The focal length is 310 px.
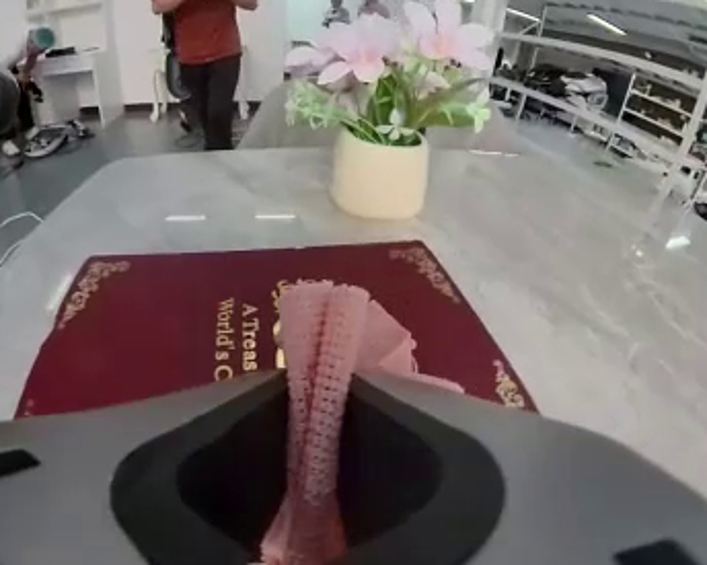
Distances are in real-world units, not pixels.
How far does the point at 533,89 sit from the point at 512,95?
1184 mm

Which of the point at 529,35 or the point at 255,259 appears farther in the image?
the point at 529,35

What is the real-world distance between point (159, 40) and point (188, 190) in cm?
348.8

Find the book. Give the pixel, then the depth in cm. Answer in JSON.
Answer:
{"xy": [149, 329], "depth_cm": 13.3}

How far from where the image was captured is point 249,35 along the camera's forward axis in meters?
2.445

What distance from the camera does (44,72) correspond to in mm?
1712

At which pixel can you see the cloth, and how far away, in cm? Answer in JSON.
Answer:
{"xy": [319, 346], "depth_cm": 9.6}

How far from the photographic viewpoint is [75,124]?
193.5cm

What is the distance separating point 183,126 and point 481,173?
2884mm

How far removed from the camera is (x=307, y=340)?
9.8 centimetres

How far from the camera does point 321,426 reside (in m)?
0.091

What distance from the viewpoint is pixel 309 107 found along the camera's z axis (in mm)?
248

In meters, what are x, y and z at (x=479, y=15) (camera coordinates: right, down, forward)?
(1.285, -2.417, 2.154)

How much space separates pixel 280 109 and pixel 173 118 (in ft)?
9.253

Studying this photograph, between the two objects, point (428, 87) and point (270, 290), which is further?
point (428, 87)

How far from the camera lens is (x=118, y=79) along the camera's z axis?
89.13 inches

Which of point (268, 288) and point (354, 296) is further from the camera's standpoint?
point (268, 288)

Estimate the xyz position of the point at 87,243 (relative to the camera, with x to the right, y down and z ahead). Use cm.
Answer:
(-23.7, -2.4, 21.9)

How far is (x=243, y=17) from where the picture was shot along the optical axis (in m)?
2.301
